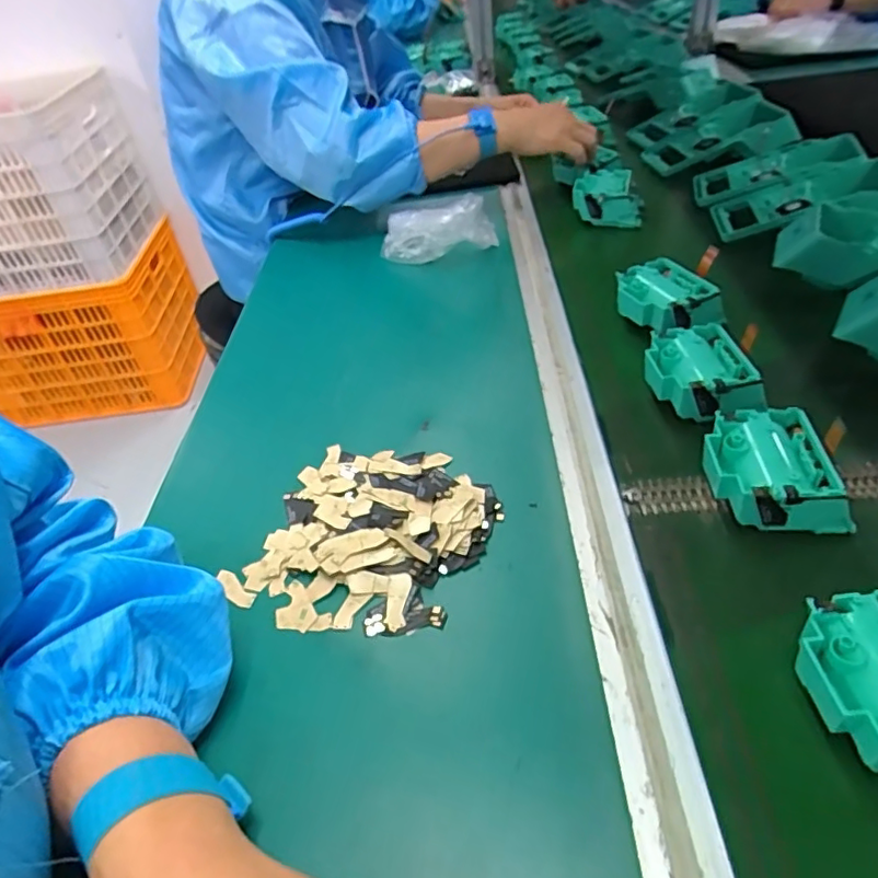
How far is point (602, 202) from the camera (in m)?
0.718
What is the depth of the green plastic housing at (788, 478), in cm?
38.4
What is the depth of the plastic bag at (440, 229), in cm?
67.9
